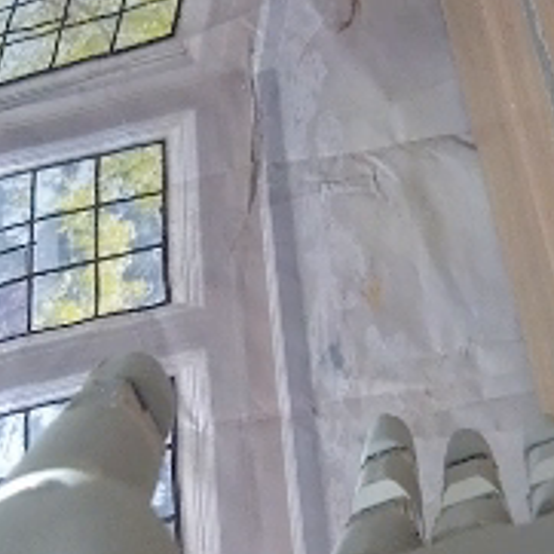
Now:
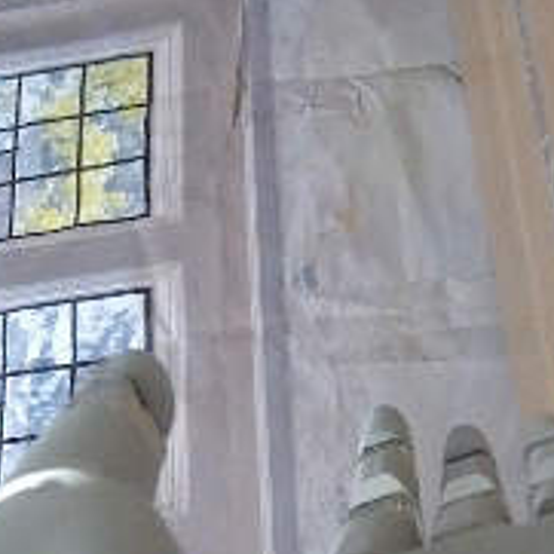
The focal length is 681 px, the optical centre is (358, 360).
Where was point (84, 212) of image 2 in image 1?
[103, 303]
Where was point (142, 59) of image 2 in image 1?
[155, 147]
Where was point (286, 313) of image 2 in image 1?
[314, 395]
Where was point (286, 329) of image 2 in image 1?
[315, 411]
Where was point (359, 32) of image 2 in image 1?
[370, 107]
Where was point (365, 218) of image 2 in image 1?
[388, 292]
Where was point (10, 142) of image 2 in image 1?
[26, 236]
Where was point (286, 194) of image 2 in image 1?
[306, 272]
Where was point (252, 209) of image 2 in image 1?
[273, 290]
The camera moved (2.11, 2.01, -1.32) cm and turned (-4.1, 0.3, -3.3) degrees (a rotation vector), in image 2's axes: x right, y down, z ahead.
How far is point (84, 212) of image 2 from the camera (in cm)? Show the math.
In image 1: (103, 303)
Lens distortion: small, but non-square pixels can throw off triangulation
Depth by eye ≈ 62.5 cm
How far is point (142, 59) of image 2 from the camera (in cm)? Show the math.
In image 1: (155, 147)
Lens distortion: small, but non-square pixels can throw off triangulation
Depth by eye ≈ 66.2 cm
